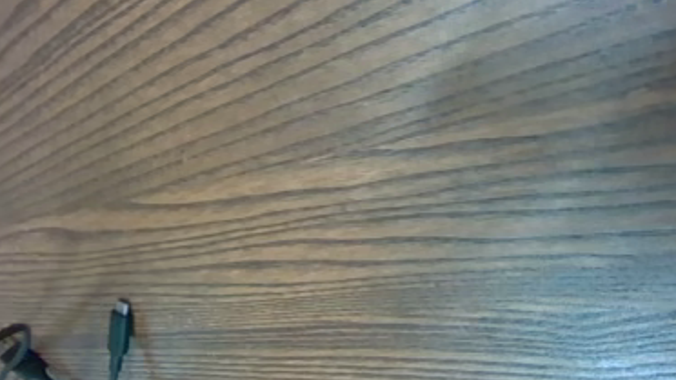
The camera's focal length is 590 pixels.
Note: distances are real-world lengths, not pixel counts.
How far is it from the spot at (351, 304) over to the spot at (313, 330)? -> about 26 mm
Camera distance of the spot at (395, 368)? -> about 250 mm
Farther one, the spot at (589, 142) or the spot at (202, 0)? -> the spot at (202, 0)
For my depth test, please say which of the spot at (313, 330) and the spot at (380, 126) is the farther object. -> the spot at (313, 330)
